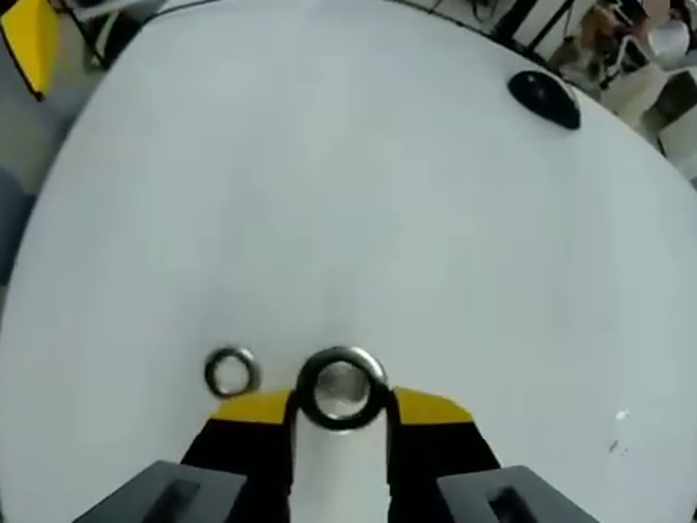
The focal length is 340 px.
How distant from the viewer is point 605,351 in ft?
0.85

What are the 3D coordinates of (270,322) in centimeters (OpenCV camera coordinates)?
(-4.9, 3.9, 20.5)

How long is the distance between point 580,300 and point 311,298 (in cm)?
25.2

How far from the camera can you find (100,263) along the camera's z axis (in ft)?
0.61

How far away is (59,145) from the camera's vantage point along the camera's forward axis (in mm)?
209

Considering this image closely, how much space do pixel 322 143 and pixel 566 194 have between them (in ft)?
0.84

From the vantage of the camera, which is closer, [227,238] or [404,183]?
[227,238]

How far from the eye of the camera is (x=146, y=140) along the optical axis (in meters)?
0.22

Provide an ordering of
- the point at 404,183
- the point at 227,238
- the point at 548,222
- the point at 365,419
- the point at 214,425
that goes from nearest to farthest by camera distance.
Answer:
1. the point at 214,425
2. the point at 365,419
3. the point at 227,238
4. the point at 404,183
5. the point at 548,222

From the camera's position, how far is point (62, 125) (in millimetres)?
206

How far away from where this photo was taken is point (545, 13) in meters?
1.36

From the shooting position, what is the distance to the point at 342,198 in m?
0.24

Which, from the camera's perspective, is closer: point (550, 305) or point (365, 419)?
point (365, 419)

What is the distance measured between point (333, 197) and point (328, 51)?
0.522 ft

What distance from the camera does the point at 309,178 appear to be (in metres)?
0.24

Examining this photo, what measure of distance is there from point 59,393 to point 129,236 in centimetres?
13.0

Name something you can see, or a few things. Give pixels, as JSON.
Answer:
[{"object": "ring", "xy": [342, 389]}]

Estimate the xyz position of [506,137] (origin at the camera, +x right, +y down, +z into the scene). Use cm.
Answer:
(15.9, -12.1, 29.3)
